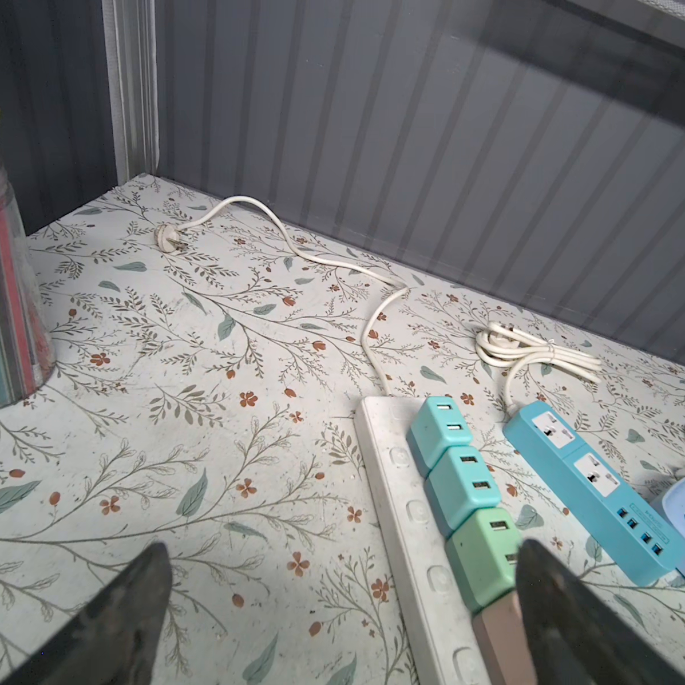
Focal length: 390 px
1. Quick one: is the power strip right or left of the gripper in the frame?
right
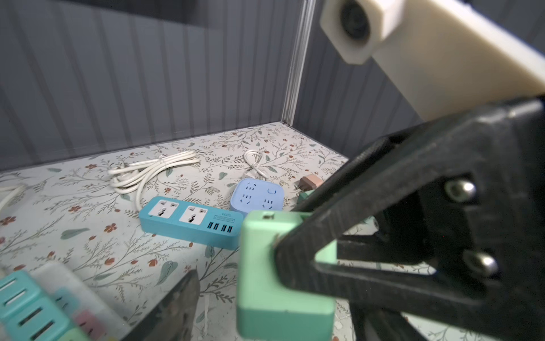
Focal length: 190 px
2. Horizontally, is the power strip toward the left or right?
left
